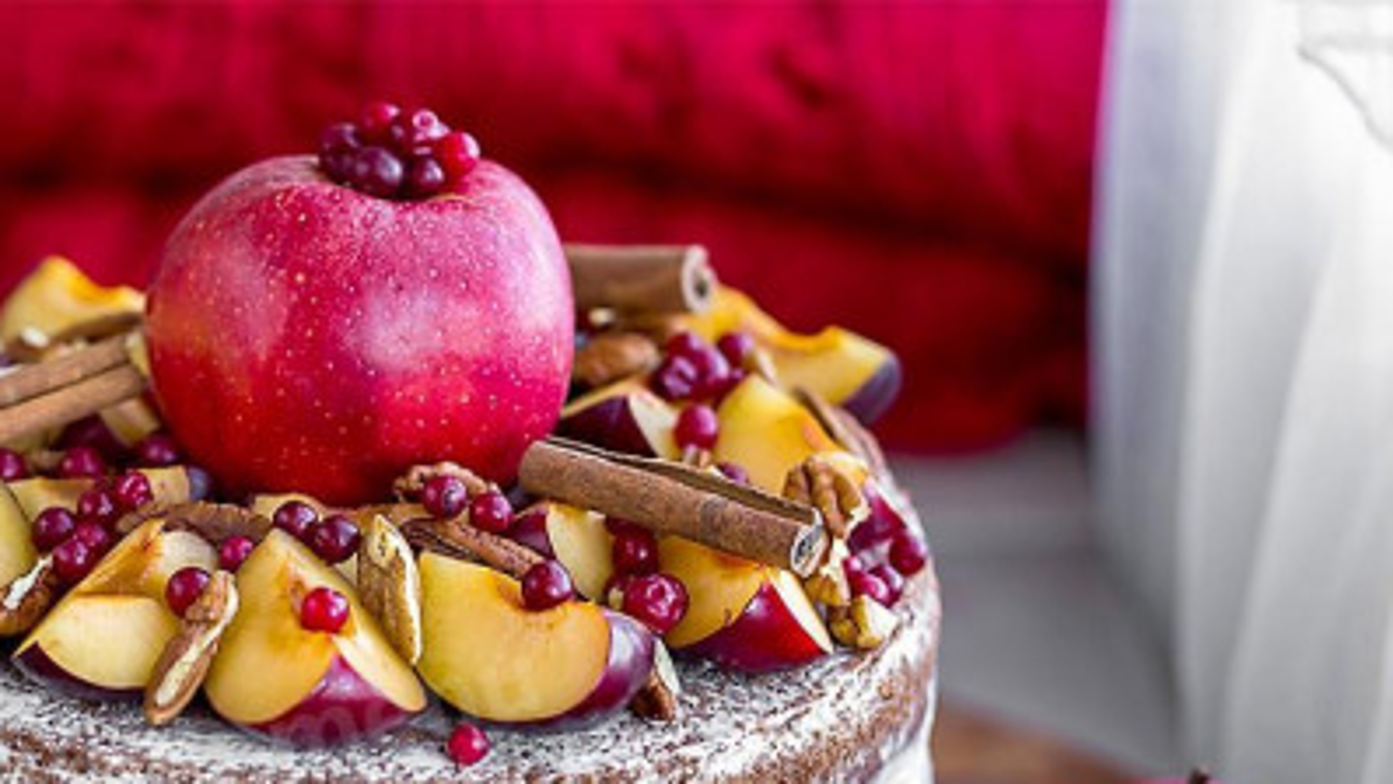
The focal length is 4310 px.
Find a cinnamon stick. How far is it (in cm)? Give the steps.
Position in the image: (677, 502)
Edges: (523, 456), (824, 544)
Size in the image = sqrt((824 - 523)^2 + (544 - 456)^2) = 314 px
Actual size: about 4.9 cm
Distance = focal length * actual size / size in the image = 4310 * 4.9 / 314 = 67.3 cm
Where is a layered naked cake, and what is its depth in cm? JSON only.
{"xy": [348, 771], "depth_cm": 64.4}
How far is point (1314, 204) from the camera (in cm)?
81.8
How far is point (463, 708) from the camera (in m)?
0.657
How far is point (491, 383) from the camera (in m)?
0.687
